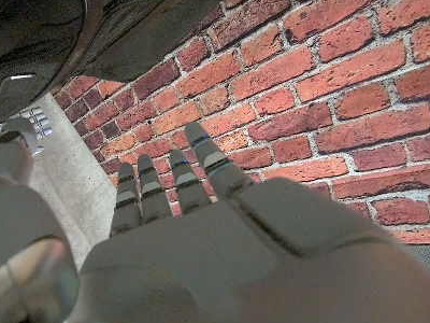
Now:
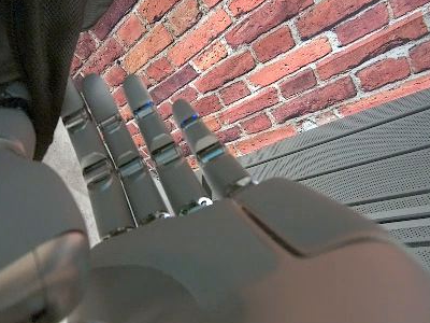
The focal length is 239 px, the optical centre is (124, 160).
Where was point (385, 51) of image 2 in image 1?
[403, 189]
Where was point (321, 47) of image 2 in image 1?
[338, 166]
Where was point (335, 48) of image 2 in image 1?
[352, 172]
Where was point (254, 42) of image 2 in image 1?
[273, 142]
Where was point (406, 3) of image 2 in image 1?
[424, 151]
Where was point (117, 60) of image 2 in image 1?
[149, 120]
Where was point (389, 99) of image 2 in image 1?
[408, 241]
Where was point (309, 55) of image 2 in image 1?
[325, 169]
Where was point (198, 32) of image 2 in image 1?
[224, 117]
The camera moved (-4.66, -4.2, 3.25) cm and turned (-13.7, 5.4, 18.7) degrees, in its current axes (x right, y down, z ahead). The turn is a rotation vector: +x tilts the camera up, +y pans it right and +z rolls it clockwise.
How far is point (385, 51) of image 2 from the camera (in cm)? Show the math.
Match in image 1: (403, 189)
Lens distortion: small, but non-square pixels can throw off triangulation
Depth: about 55.1 cm
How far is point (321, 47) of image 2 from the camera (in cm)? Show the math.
Match in image 1: (338, 166)
Lens distortion: small, but non-square pixels can throw off triangulation
Depth: about 58.5 cm
